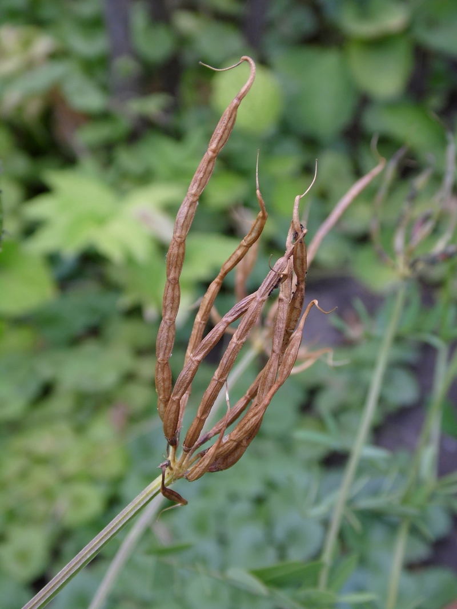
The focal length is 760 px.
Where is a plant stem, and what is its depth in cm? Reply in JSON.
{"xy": [361, 435], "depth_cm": 14.7}
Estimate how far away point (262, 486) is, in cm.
20.5
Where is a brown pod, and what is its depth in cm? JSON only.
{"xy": [180, 246], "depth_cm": 9.4}
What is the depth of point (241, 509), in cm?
19.1
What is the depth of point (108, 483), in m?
0.22
